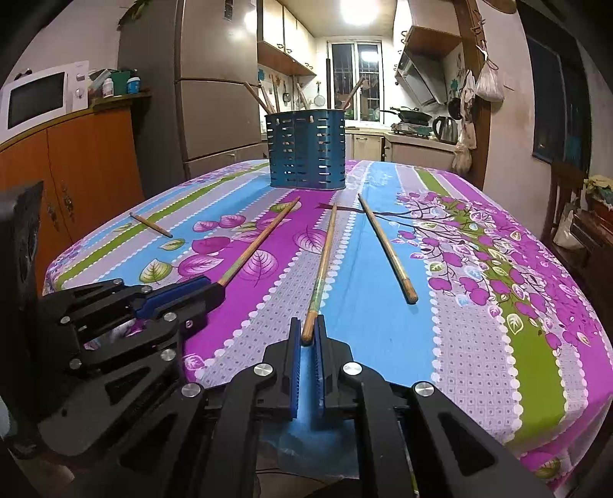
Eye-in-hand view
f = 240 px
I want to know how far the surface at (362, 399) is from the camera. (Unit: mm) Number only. 65
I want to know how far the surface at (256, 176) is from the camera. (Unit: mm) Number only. 507
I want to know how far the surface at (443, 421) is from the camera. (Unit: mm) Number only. 52
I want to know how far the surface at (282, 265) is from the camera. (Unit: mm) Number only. 197
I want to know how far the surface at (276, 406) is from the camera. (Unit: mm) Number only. 66
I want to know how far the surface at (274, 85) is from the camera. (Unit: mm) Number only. 2241
